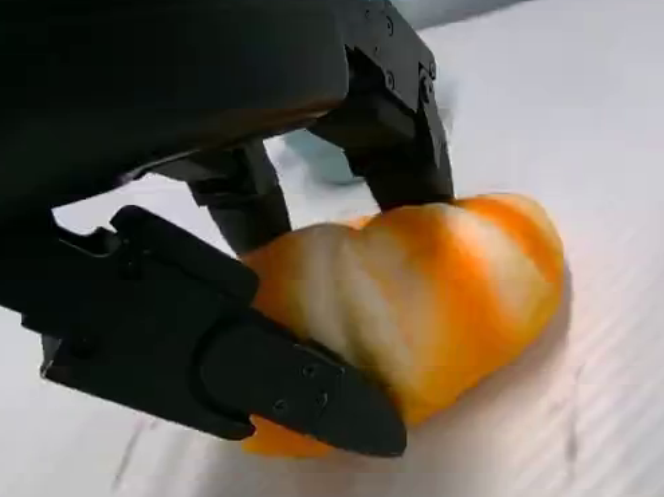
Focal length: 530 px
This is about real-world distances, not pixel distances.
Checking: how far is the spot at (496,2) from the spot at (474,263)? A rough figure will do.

29 centimetres

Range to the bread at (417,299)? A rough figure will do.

12 centimetres

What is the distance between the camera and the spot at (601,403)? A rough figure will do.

12 centimetres

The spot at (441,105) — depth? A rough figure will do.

27 centimetres

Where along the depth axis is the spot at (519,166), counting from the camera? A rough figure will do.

20 centimetres

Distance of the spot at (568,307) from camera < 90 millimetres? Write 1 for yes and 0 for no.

0

